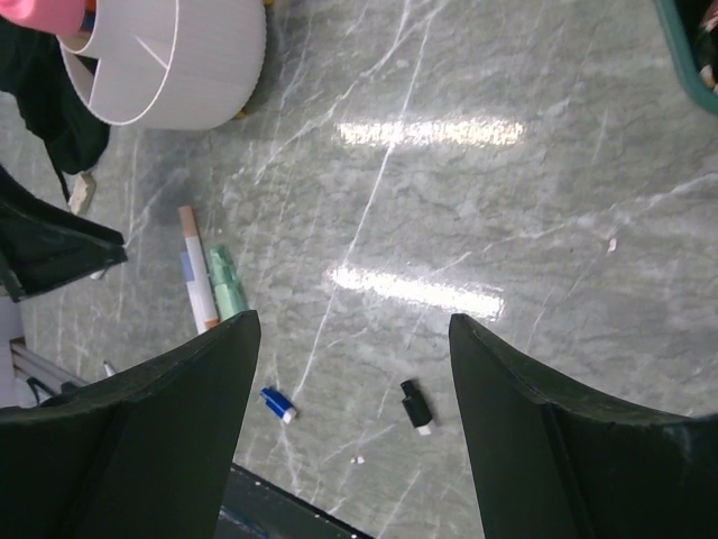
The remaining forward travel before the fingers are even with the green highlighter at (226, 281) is 17.3 centimeters.
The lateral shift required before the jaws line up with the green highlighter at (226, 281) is 12.9 centimeters to the left.
